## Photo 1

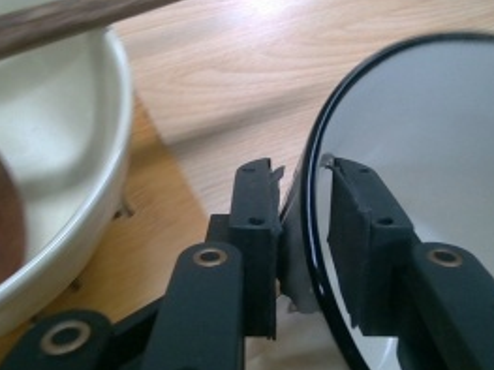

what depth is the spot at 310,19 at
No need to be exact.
23 centimetres.
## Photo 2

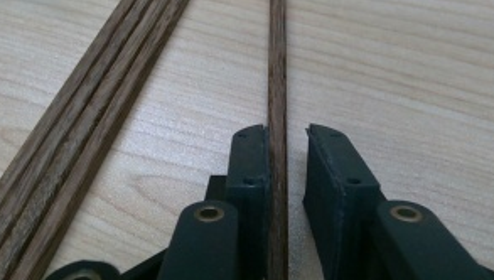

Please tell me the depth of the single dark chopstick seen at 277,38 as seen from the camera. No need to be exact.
13 centimetres.
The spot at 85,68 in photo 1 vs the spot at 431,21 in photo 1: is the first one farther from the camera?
No.
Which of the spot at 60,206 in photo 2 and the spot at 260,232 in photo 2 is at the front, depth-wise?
The spot at 260,232 in photo 2.
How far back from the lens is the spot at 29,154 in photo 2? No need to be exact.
12 centimetres.
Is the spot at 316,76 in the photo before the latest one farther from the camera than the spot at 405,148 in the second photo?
Yes.
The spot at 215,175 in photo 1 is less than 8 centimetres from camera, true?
No.
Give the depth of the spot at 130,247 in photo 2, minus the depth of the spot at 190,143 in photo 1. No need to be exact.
-7 centimetres.
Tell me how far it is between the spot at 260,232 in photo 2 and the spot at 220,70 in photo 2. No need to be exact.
7 centimetres.
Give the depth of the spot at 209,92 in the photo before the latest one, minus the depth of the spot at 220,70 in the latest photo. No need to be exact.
7 centimetres.
